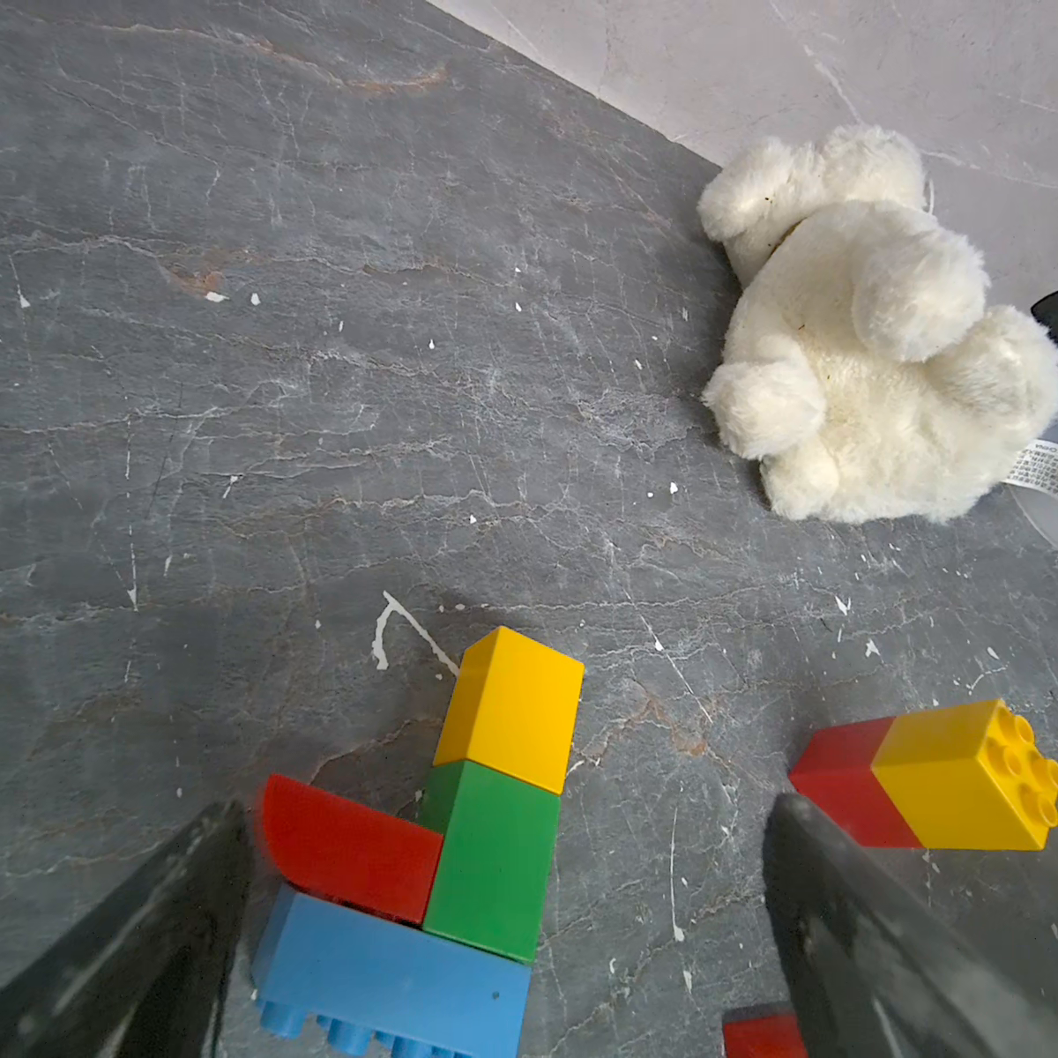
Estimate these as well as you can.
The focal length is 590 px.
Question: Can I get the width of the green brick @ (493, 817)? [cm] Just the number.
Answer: 3.1

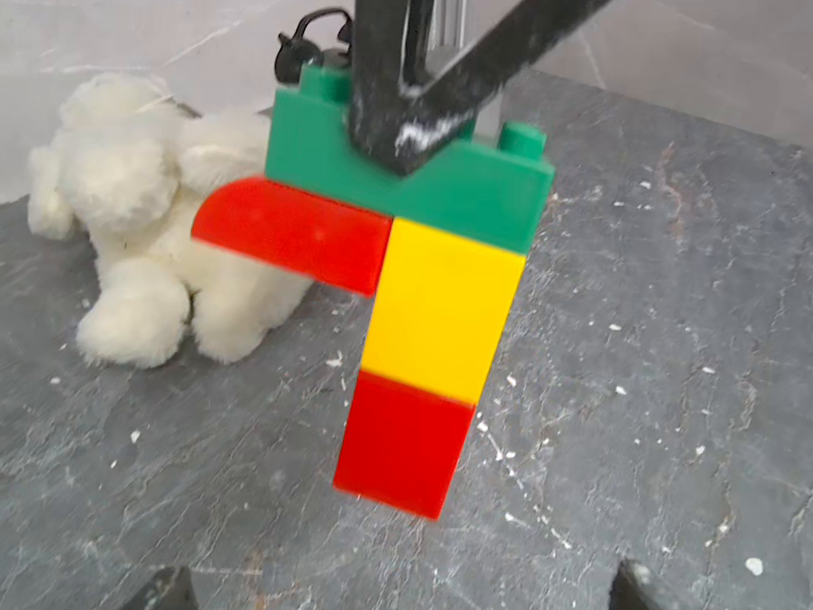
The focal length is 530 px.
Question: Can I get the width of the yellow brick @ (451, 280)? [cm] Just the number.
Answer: 3.2

